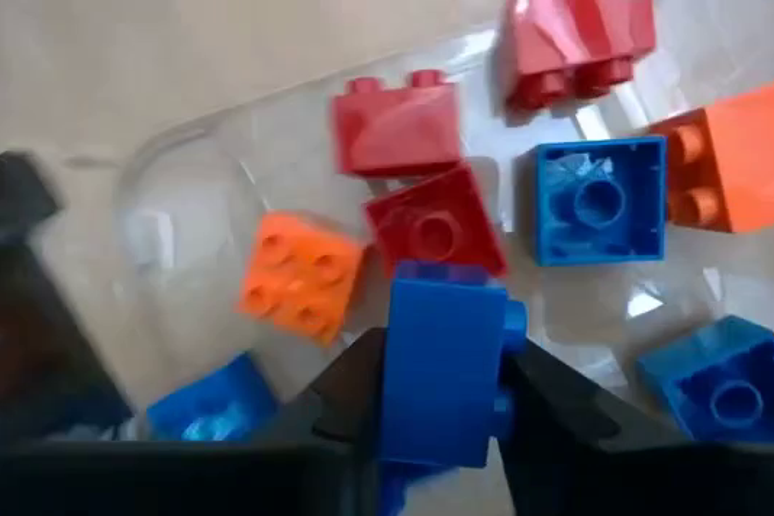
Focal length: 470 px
What's the 3D distance the blue block at column 600, row 179 to the red block at column 429, row 223 in centimetres? Answer: 4.6 cm
would the blue block at column 600, row 179 be more than 2 cm across Answer: yes
the small orange block at column 297, row 284, width
(Unit: centimetres) Answer: 3.1 cm
For this image, determine the depth of the red block at column 429, row 223. (Unit: centimetres) Answer: 12.9 cm
Looking at this photo, what's the depth of the blue block at column 600, row 179 in centimetres? Answer: 12.2 cm
